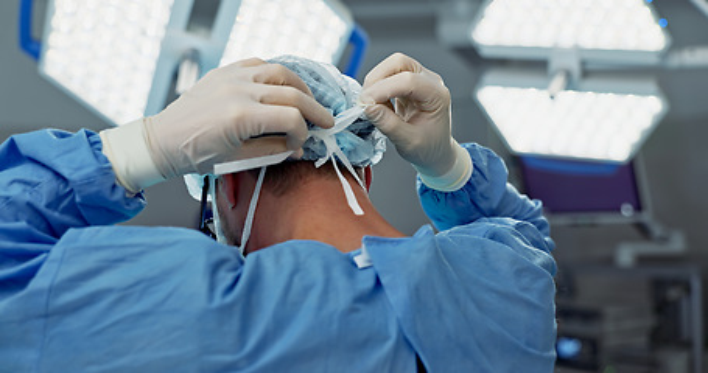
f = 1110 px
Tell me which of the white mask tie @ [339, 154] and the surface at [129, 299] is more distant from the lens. white mask tie @ [339, 154]
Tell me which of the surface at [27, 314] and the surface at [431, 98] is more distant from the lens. surface at [431, 98]
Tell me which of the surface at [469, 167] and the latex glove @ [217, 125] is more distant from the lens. surface at [469, 167]
